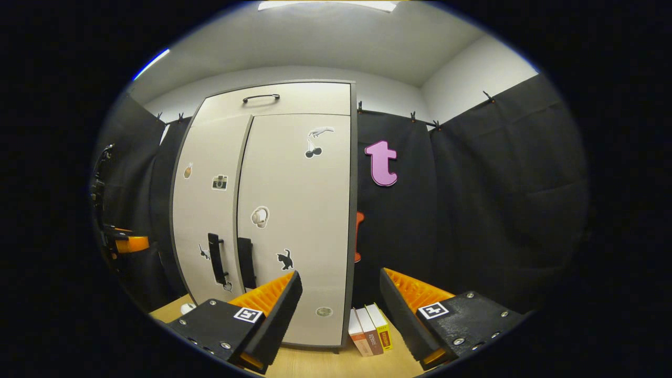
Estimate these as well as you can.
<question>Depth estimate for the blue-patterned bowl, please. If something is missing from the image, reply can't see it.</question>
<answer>can't see it</answer>
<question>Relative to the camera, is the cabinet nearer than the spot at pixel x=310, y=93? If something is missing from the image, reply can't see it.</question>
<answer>Yep</answer>
